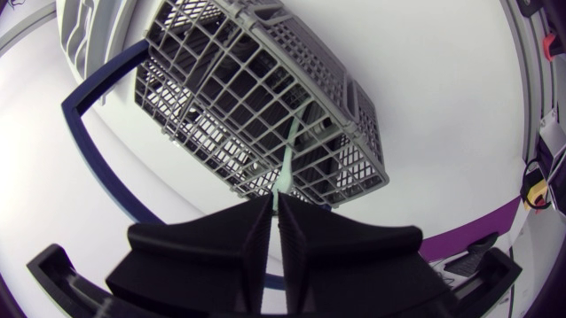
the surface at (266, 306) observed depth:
661 millimetres
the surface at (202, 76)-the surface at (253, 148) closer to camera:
The surface at (202, 76)
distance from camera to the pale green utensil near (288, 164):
149 millimetres
